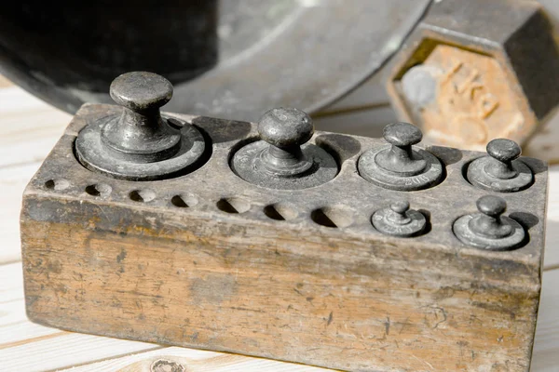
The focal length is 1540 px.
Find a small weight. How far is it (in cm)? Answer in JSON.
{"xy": [139, 134], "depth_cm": 53.6}
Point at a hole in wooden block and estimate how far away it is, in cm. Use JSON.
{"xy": [332, 217], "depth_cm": 51.9}
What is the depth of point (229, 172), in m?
0.53
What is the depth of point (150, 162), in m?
0.53
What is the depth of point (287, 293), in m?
0.52
